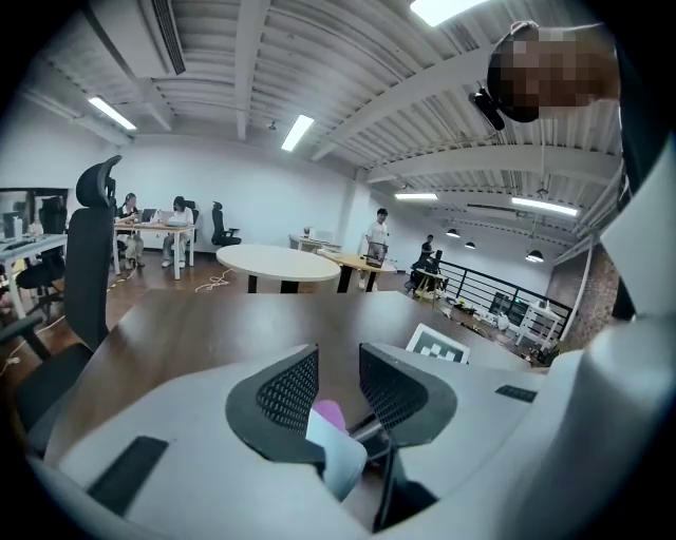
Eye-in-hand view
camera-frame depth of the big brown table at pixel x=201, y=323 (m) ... 0.3
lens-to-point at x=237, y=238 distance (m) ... 3.0
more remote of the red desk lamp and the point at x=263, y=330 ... red desk lamp not visible
